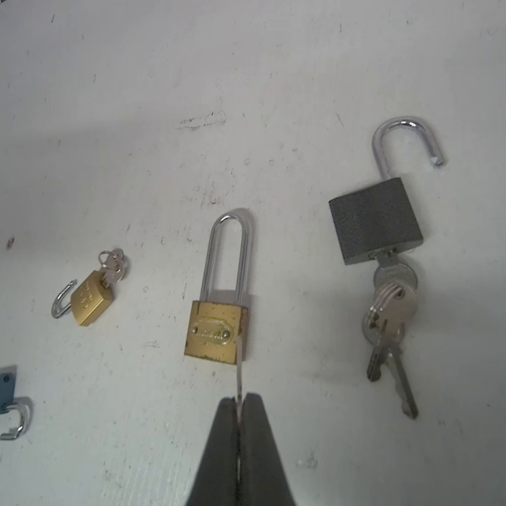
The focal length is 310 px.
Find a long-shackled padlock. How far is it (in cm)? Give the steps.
Pixel: (215, 319)
Edges: (210, 360), (239, 213)
Size in the image = sqrt((239 - 210)**2 + (360 - 213)**2) = 150 px
True size ~ 7.3 cm
Distance from the camera = focal length * true size / size in the image = 310 * 7.3 / 150 = 15.1 cm
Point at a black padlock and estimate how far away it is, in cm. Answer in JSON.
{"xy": [376, 226], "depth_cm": 13.3}
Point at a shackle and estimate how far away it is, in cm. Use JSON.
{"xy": [231, 214], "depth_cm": 17.8}
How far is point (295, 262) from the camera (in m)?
0.155
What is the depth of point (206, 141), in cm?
20.9
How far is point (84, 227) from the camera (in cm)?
24.2
